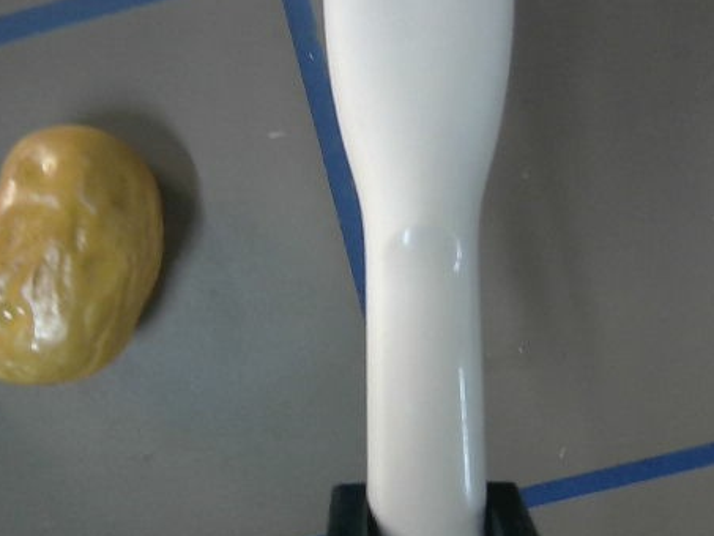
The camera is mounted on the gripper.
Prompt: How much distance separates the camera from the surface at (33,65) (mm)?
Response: 277 mm.

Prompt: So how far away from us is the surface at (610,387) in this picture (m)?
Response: 0.298 m.

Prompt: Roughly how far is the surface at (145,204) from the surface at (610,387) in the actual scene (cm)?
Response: 19.6 cm.

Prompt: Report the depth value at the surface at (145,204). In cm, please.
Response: 25.5 cm.

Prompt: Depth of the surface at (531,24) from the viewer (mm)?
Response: 272 mm.

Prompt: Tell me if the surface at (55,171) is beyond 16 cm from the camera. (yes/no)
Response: Yes.

